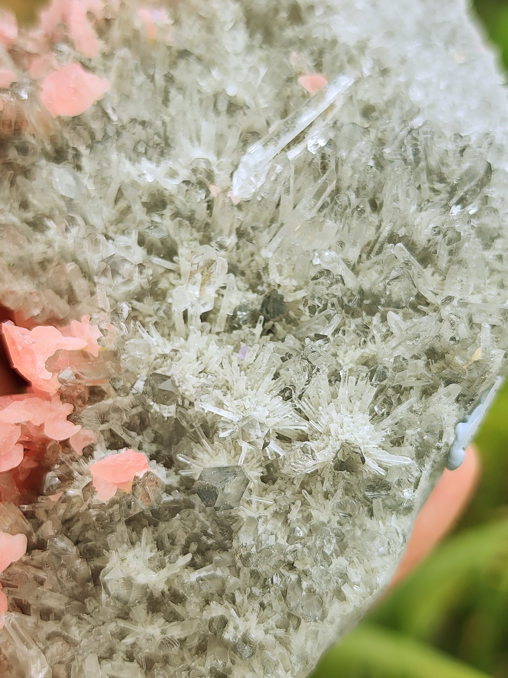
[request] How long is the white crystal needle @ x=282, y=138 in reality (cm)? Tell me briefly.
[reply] Somewhere around 2.8 centimeters.
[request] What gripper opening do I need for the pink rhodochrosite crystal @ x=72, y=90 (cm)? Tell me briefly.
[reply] roughly 1.2 centimeters
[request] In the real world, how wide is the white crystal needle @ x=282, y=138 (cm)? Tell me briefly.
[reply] My estimate is 0.3 centimeters.
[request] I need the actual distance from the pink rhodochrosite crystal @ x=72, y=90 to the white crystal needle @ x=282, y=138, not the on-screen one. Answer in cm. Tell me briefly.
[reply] 3.8 centimeters or so.
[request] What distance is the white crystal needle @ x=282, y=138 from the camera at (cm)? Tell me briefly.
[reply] Roughly 14.0 centimeters.
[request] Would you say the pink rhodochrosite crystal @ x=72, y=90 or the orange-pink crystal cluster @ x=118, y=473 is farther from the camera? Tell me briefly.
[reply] That's the pink rhodochrosite crystal.
